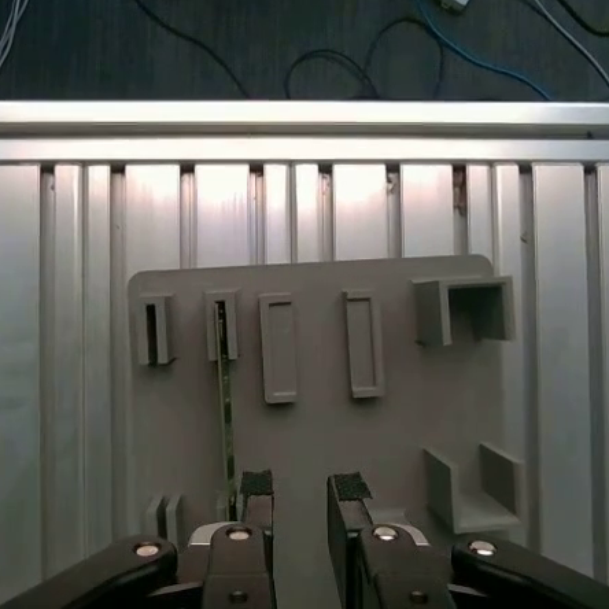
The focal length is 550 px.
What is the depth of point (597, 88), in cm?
119.9
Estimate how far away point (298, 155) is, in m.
0.315
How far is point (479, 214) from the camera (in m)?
0.319
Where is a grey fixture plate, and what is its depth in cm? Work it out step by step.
Position in the image: (340, 392)
Opposite edges: (135, 443), (502, 425)
Apparent size = sqrt((502 - 135)**2 + (443 - 425)**2) = 367 px
Physical size ~ 20.7 cm
Distance from the camera = focal length * physical size / apparent size = 550 * 20.7 / 367 = 31.0 cm
